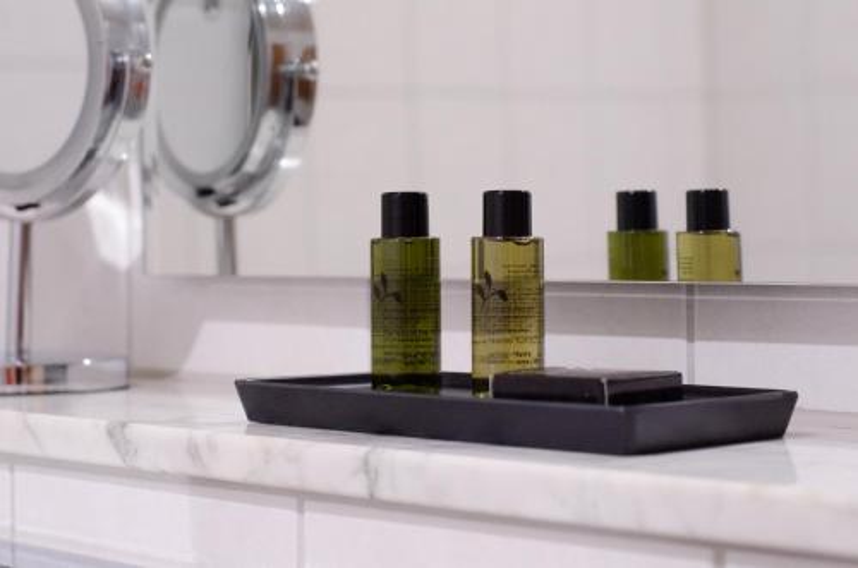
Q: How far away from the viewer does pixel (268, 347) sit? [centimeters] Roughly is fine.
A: 159
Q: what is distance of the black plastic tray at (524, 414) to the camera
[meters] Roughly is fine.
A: 1.15
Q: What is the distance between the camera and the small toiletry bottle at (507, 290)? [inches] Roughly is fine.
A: 48
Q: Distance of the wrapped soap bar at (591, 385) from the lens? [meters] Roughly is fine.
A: 1.14
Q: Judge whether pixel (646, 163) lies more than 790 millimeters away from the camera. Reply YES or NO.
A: YES
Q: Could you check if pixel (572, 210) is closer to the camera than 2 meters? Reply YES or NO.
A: YES
